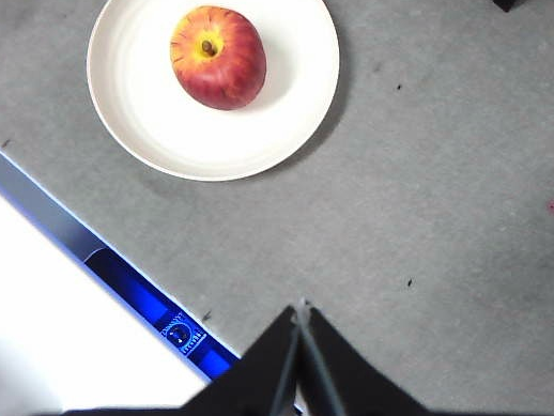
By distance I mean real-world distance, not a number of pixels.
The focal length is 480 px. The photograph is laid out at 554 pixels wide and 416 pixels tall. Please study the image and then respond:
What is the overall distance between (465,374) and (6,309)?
13.95 inches

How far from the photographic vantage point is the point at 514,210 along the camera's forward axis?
0.382 meters

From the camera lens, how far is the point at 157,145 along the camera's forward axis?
1.310ft

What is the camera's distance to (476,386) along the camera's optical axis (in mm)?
358

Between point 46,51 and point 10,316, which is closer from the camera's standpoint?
point 10,316

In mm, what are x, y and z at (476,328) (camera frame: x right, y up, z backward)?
(155, -94, -366)

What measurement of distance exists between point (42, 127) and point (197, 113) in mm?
128

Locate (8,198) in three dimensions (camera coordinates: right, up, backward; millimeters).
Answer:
(-214, 7, -401)

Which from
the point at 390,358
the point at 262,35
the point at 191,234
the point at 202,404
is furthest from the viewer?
the point at 262,35

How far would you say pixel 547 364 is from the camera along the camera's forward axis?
1.175ft

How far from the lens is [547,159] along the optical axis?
388 mm

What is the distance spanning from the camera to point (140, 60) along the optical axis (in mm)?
417

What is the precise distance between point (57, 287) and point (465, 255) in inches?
12.63

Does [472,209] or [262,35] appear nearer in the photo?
[472,209]

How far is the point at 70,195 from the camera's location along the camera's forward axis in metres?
0.399

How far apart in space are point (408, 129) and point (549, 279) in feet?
0.539

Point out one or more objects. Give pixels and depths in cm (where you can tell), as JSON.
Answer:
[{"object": "plate", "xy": [286, 108], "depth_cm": 40.3}, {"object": "apple", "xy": [219, 55], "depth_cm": 35.1}, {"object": "blue-lit strip", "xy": [175, 332]}]

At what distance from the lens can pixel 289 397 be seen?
101 millimetres
